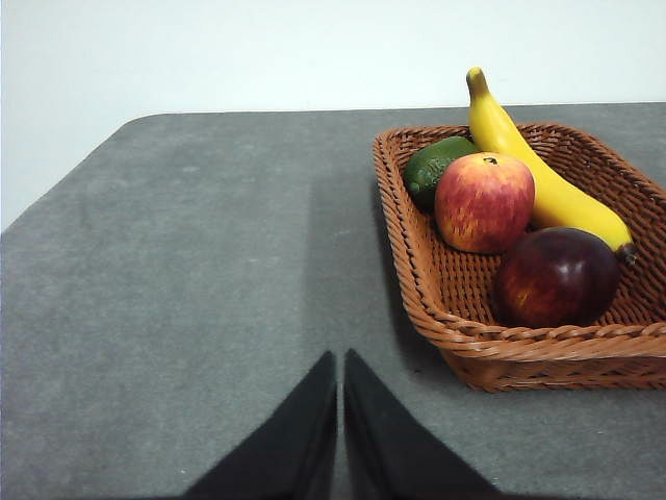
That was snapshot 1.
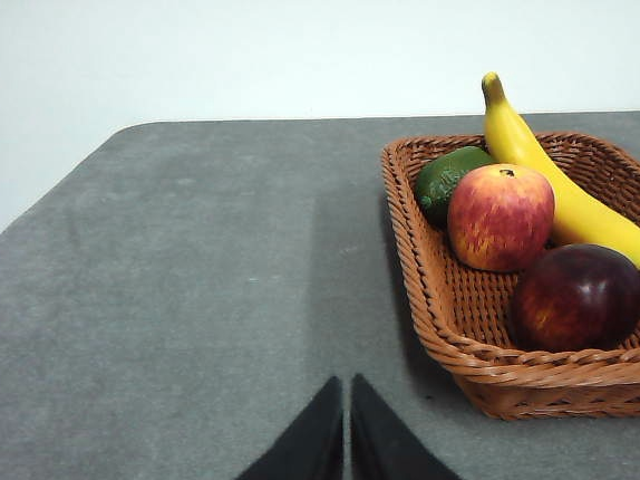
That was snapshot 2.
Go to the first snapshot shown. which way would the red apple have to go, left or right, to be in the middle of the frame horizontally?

Left

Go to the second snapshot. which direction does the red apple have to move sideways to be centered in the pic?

Left

